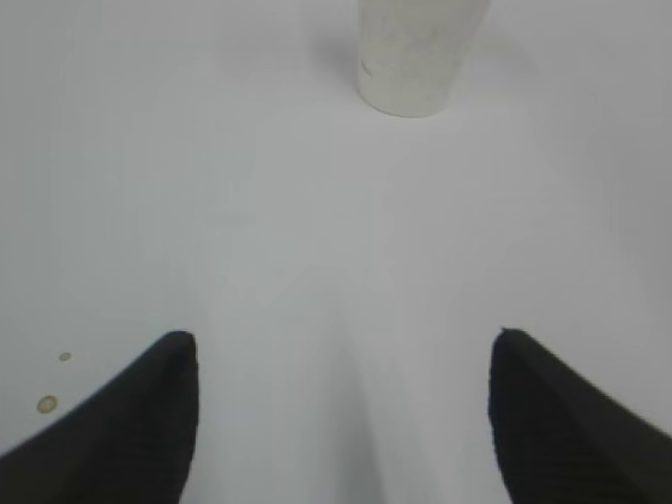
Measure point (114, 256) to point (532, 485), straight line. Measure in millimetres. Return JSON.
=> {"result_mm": 188}
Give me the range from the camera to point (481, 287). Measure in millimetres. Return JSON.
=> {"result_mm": 247}
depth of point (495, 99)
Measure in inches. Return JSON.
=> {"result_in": 13.4}
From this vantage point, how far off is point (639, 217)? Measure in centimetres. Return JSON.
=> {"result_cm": 28.4}
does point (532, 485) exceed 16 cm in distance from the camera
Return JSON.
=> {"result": false}
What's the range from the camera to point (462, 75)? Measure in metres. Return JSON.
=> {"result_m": 0.355}
